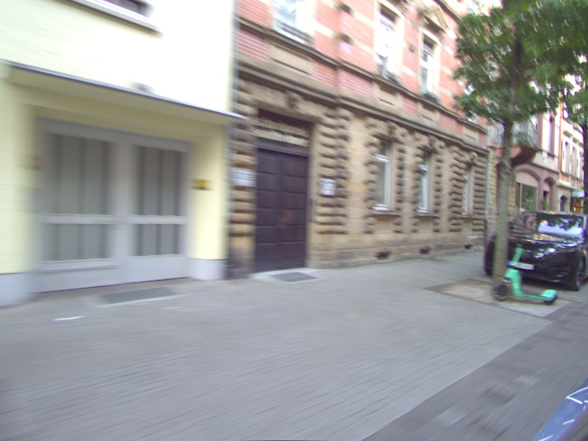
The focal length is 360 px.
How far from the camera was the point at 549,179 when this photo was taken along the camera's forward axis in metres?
23.2

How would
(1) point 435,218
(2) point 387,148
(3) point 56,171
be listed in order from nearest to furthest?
(3) point 56,171, (2) point 387,148, (1) point 435,218

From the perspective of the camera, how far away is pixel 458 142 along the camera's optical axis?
13.7 meters

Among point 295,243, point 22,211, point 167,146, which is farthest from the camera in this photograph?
point 295,243

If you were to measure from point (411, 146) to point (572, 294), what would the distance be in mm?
5621

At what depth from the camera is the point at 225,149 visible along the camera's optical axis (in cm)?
706

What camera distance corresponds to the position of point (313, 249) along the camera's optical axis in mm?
8995

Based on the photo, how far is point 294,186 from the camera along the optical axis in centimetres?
867

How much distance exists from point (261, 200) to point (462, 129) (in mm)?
9896

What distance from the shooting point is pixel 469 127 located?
1447 centimetres

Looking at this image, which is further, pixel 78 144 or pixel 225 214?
pixel 225 214

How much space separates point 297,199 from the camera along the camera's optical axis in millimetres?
8759

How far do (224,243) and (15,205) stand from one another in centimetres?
335

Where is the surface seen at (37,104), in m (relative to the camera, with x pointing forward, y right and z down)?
(5.00, -3.58, -1.57)

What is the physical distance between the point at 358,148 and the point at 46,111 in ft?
22.7

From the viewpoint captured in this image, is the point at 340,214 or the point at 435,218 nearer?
the point at 340,214

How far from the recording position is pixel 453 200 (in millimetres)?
13333

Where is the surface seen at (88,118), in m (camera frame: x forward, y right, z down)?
(5.65, -3.23, -1.54)

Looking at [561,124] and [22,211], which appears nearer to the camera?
[22,211]

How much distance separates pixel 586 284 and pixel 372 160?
5891 millimetres

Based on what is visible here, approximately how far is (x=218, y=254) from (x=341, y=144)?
4158mm

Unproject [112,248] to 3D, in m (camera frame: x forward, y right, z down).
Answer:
(6.11, -3.08, 0.46)

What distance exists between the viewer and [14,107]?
482cm
